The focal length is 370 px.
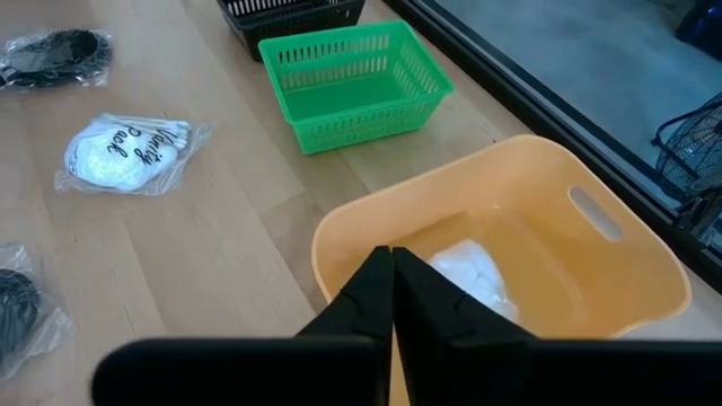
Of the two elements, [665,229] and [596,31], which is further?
[596,31]

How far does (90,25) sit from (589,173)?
0.533 meters

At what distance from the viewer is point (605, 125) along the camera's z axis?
5.548ft

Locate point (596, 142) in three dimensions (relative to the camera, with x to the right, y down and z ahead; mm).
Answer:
(241, -61, 370)

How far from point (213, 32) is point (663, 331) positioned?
529 mm

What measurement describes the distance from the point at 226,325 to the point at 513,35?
2.257 metres

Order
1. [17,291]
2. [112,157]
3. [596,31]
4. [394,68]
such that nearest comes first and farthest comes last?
[17,291] < [112,157] < [394,68] < [596,31]

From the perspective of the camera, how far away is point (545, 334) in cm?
26.7

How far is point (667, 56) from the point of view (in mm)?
2042

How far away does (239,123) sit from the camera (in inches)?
14.05

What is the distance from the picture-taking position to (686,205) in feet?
1.073

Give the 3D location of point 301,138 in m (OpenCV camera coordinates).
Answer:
(-0.049, -0.055, 0.311)

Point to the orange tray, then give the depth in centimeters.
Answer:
(632, 271), 24.4 centimeters

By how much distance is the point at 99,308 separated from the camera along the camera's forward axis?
9.96 inches

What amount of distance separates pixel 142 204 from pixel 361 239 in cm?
18.6

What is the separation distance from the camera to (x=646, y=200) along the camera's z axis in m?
0.333

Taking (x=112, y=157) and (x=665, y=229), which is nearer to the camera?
(x=112, y=157)

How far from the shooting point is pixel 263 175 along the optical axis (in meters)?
0.326
